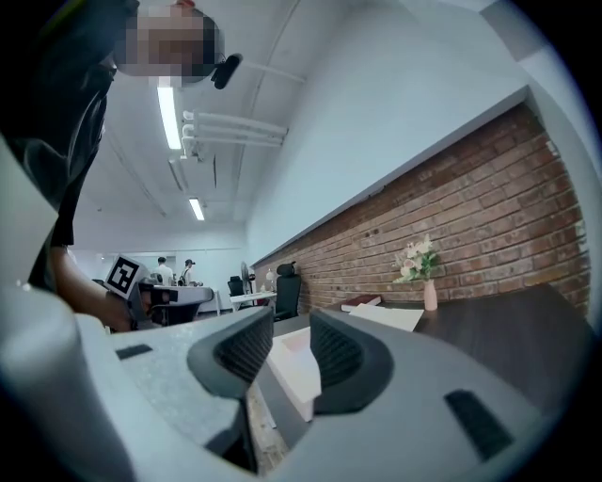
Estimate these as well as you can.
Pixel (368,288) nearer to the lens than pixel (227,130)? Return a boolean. true
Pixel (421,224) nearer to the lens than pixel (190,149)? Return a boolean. true
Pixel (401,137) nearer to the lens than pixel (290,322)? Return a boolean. true
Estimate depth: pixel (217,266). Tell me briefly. Measured from the camera, pixel (217,266) is 447.4 centimeters away.
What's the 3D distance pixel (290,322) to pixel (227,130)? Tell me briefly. The estimated distance from pixel (227,130) to pixel (290,322) is 225.4 centimeters.
